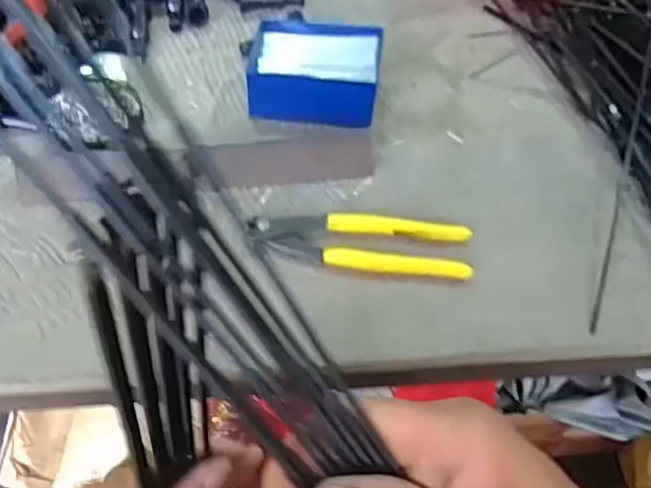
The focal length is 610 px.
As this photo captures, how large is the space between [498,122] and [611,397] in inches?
24.55

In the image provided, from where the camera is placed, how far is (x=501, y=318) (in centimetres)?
44.1

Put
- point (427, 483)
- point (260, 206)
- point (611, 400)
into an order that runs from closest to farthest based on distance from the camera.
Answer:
point (427, 483) < point (260, 206) < point (611, 400)

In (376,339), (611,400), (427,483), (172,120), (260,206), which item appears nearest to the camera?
(427,483)

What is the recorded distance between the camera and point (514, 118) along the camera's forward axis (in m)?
0.581

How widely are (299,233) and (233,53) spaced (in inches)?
9.92

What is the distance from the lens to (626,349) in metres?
0.429

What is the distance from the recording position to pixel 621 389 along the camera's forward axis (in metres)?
1.007

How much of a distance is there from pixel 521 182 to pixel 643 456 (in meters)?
0.743

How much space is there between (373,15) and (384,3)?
23 mm

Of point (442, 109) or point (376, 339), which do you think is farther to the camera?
point (442, 109)

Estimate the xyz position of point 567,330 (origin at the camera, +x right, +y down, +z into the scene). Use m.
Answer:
(0.165, 0.063, 0.432)

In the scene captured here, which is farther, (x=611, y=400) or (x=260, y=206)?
(x=611, y=400)

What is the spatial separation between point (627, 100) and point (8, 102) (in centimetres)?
52.0

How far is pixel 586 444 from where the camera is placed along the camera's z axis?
1.146 metres

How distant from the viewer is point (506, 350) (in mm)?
426

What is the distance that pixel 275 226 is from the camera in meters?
0.464

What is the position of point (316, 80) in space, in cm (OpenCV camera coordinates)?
(-1.1, -13.2, 54.4)

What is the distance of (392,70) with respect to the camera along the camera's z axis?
61.4 cm

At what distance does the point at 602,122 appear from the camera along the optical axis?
1.854 feet

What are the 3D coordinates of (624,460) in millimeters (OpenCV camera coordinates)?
(556, 413, 1144)

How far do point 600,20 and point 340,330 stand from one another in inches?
16.50

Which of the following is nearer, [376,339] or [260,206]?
[376,339]
